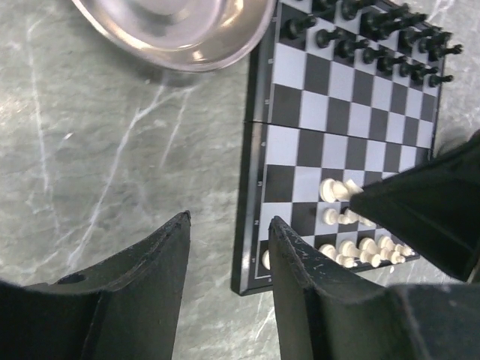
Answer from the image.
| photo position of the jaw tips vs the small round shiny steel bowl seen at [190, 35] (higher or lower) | lower |
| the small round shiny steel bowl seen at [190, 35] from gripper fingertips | 6 in |
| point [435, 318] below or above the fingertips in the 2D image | below |
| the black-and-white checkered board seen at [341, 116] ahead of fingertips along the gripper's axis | 6 in |
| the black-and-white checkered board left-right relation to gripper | right |
